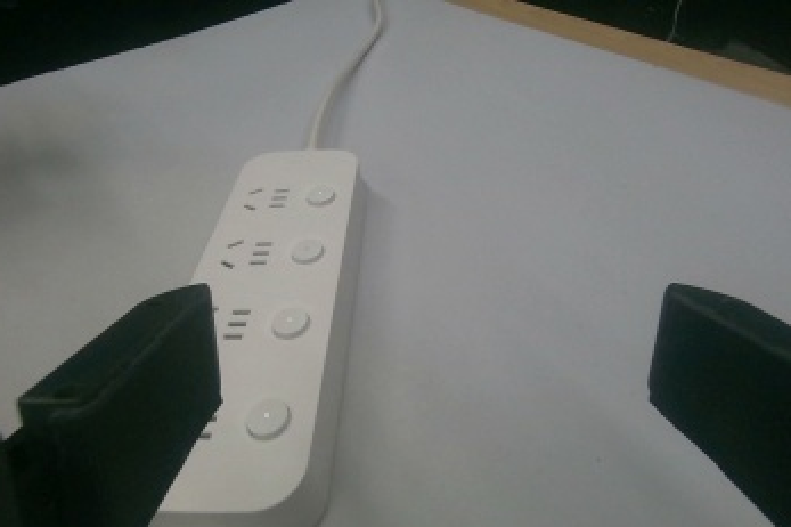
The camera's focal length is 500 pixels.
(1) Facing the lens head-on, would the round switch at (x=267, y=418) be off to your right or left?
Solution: Right.
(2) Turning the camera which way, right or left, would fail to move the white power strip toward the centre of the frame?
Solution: Right.
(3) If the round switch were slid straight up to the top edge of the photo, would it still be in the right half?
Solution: No.
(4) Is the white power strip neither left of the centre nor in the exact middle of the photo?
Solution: No.
